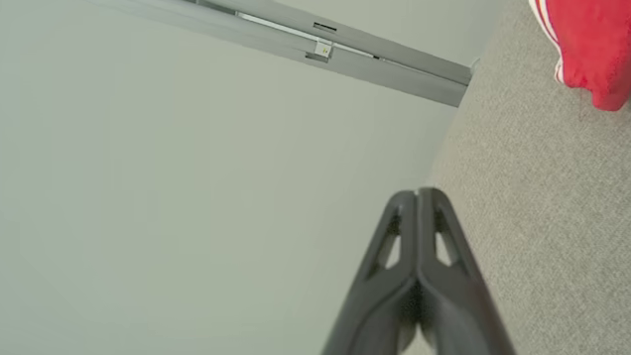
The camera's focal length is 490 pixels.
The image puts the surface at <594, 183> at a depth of 19.0 cm.
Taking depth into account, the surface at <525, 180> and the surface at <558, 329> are 7.5 cm apart.
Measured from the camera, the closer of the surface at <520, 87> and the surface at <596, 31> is the surface at <596, 31>.
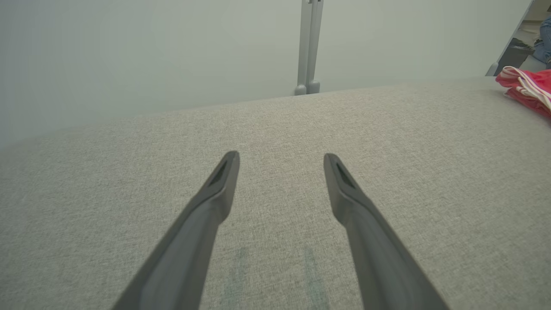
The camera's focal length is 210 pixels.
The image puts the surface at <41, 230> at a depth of 16.2 cm.
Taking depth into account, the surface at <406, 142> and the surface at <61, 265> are 33.1 cm apart.
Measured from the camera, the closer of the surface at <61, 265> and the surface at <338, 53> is the surface at <61, 265>.
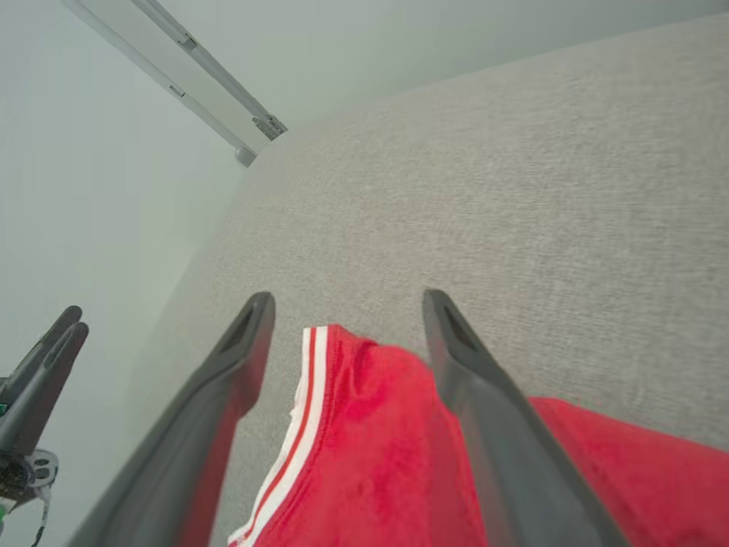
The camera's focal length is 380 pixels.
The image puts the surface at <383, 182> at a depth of 32.0 cm.
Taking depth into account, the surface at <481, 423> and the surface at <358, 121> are 38.9 cm apart.
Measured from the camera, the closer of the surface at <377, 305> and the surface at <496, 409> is the surface at <496, 409>.
